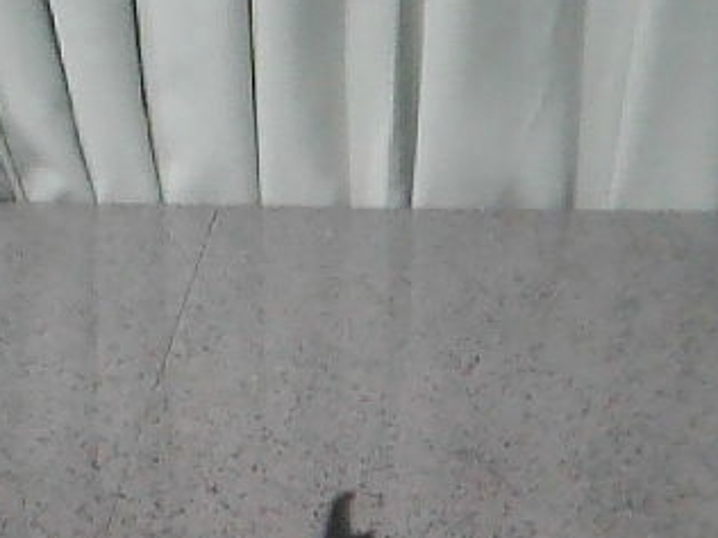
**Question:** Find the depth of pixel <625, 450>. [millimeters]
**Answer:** 537 millimeters.

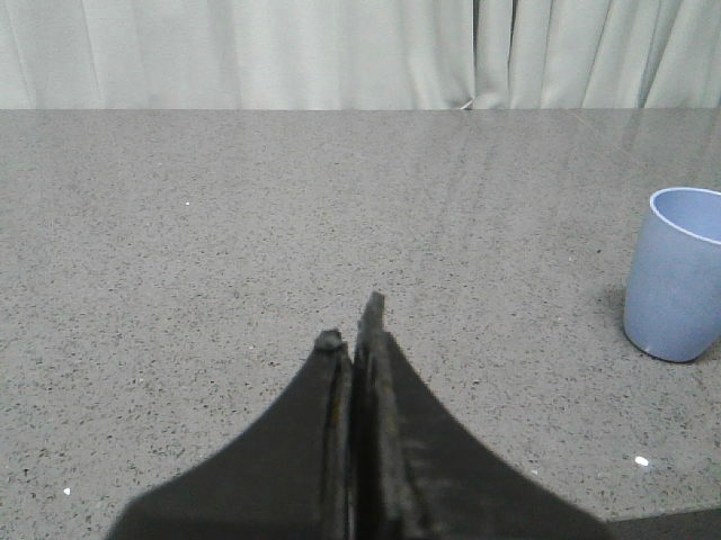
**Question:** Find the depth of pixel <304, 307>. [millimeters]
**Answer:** 425 millimeters.

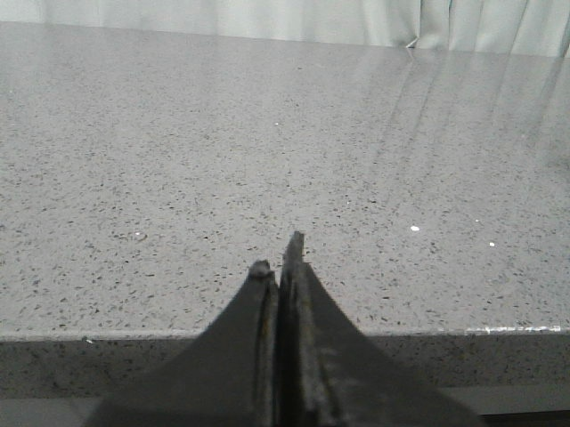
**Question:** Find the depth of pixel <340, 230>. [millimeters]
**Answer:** 256 millimeters.

